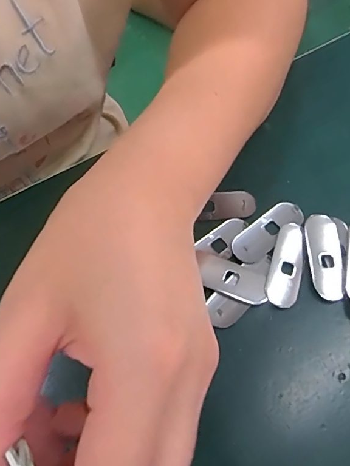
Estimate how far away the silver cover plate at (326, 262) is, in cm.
22.3
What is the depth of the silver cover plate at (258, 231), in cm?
23.2
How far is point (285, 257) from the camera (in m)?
0.219
